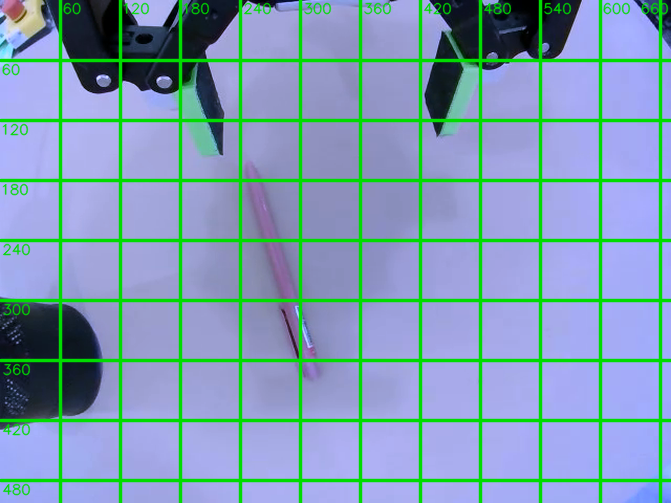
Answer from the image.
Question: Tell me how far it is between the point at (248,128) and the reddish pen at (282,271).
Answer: 4.2 inches

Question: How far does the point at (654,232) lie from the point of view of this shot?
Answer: 9.3 inches

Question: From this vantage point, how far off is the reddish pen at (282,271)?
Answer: 9.0 inches

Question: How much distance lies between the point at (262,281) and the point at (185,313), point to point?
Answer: 2.2 inches

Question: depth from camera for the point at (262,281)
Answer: 9.1 inches

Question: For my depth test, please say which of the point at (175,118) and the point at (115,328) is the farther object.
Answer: the point at (175,118)

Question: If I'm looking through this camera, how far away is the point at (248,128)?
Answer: 10.0 inches

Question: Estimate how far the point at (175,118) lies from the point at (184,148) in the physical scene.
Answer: 1.1 inches

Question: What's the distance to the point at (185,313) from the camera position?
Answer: 8.9 inches

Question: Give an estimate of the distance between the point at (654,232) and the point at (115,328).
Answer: 16.5 inches

